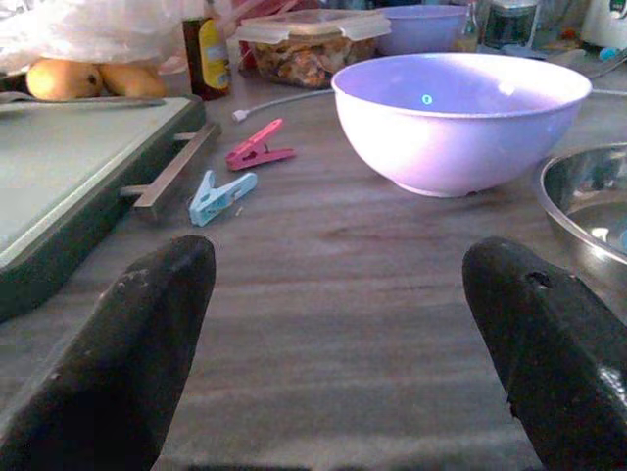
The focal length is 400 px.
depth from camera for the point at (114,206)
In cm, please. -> Somewhere near 22.6 cm.
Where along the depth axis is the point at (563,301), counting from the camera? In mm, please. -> It's about 67 mm away.
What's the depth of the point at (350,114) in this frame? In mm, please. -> The depth is 207 mm.
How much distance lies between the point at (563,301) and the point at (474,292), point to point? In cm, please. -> Roughly 2.7 cm.
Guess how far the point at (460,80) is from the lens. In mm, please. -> About 279 mm.
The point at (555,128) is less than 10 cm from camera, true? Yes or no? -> No
